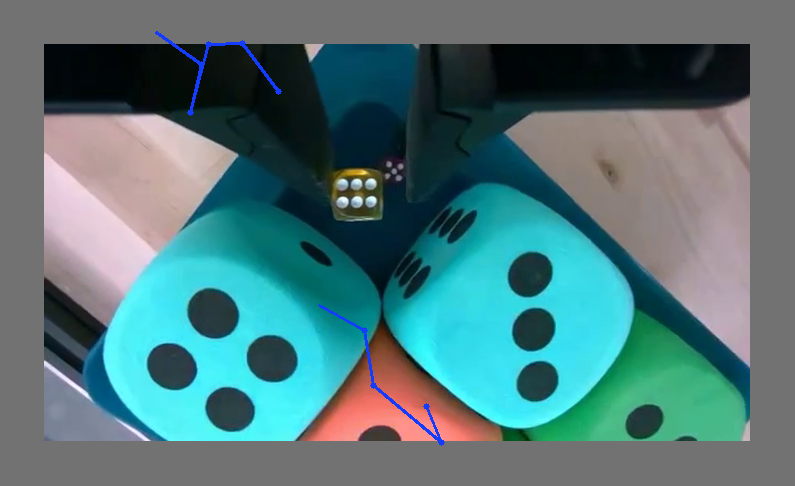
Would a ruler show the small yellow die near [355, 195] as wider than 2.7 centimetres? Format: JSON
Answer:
{"answer": false}
